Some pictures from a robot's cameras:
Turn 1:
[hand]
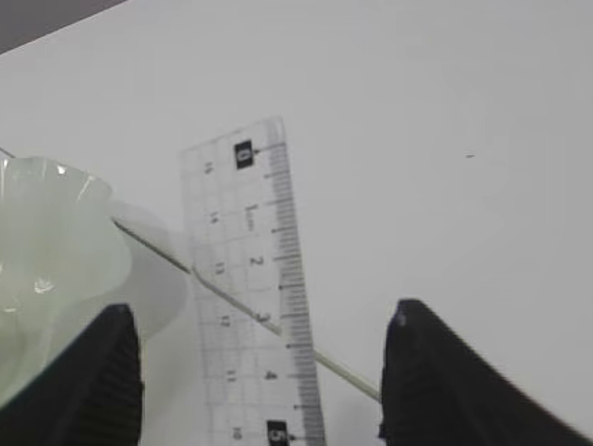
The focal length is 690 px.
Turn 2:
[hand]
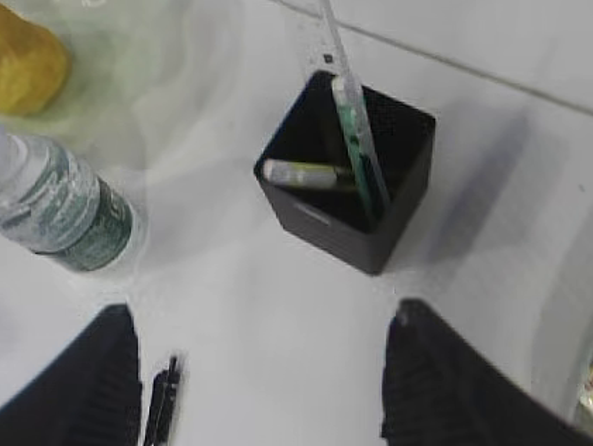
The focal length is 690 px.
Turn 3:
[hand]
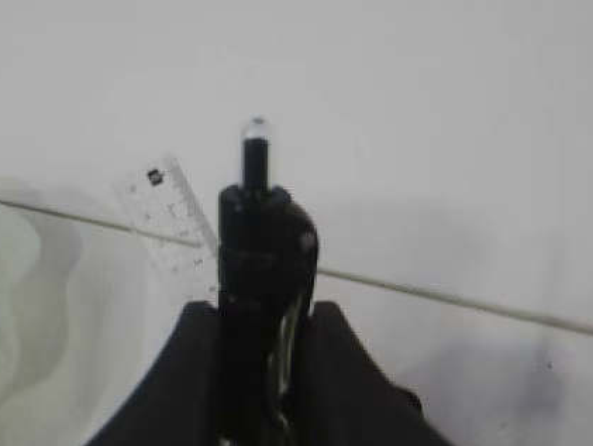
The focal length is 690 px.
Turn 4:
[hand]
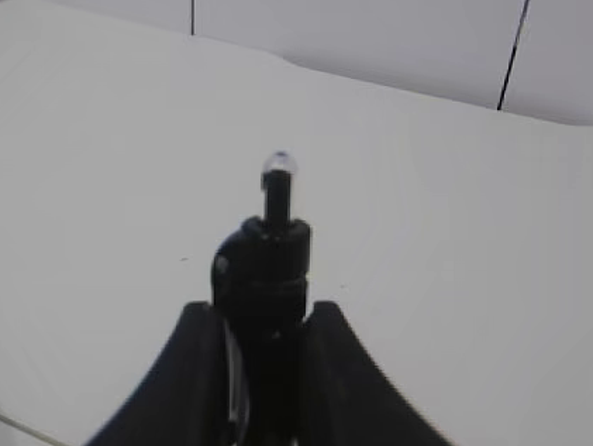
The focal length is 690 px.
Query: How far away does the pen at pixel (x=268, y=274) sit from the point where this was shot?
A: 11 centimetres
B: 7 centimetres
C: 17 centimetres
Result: A
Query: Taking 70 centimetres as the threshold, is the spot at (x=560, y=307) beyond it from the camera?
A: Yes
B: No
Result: B
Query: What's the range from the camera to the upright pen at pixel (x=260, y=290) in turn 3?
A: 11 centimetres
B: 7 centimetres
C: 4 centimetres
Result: A
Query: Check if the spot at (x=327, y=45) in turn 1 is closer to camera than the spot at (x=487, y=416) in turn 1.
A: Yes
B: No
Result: B
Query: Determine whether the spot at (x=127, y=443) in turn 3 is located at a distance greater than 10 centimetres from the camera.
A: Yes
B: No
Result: B
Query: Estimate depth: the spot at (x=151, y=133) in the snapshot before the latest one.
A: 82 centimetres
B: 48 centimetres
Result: B
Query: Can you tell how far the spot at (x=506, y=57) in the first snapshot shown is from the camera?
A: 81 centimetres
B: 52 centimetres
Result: B
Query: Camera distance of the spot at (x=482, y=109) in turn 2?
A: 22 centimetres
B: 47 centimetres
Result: B
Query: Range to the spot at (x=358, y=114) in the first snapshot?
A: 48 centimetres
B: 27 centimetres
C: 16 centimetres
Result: A
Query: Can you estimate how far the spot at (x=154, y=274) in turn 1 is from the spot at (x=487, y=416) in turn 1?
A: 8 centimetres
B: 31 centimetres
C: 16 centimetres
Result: B
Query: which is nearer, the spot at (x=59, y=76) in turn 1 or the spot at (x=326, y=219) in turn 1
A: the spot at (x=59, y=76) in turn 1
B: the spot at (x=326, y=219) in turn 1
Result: B
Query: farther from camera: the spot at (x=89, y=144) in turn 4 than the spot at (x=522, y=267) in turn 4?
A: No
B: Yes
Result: B
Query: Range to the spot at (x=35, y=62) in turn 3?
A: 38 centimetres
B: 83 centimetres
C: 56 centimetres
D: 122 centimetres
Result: C
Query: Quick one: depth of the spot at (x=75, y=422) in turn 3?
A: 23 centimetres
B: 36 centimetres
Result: B
